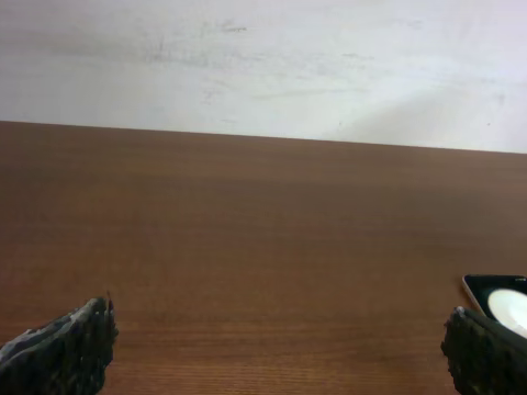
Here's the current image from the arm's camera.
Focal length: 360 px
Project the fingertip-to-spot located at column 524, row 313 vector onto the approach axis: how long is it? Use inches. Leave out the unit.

6.7

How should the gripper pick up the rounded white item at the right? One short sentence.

Grip it gently by its sides, since its surface looks smooth and could slip.

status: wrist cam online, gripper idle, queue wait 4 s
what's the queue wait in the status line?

4 s

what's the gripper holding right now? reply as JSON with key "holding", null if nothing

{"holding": null}

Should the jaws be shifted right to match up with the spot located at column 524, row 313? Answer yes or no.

yes

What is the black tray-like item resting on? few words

the brown wooden surface

